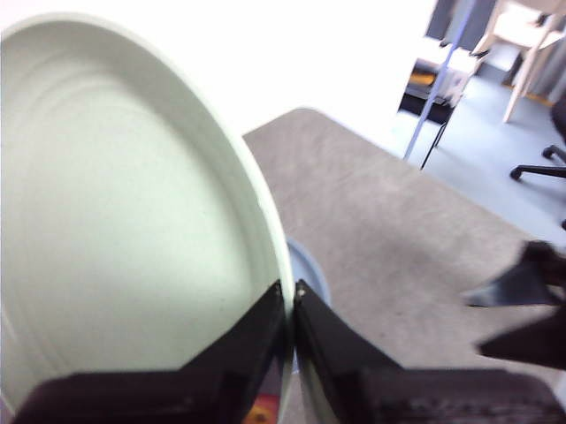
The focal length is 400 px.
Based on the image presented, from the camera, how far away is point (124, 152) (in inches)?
6.31

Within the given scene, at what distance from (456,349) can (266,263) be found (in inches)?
23.80

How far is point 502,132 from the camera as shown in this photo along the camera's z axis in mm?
2674

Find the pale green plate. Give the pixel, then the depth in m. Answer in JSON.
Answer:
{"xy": [125, 222], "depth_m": 0.168}

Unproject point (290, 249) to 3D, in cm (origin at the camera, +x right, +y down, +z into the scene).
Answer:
(0.1, 5.0, 53.8)

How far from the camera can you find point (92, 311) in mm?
183

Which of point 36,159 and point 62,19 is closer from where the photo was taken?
point 62,19

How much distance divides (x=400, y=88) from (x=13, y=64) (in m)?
1.488

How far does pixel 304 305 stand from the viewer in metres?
0.110

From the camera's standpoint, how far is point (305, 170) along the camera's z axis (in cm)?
89.8

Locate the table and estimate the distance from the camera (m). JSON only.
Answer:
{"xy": [398, 230], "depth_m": 0.810}

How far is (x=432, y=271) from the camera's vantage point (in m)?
0.749

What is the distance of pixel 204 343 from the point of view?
0.556 ft

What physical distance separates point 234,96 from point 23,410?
846 millimetres

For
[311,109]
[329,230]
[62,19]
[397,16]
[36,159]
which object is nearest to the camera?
[62,19]

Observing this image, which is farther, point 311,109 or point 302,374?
point 311,109

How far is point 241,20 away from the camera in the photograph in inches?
28.94

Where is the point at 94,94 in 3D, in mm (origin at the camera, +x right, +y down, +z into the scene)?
(-75, -46, 155)

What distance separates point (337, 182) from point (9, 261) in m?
0.744
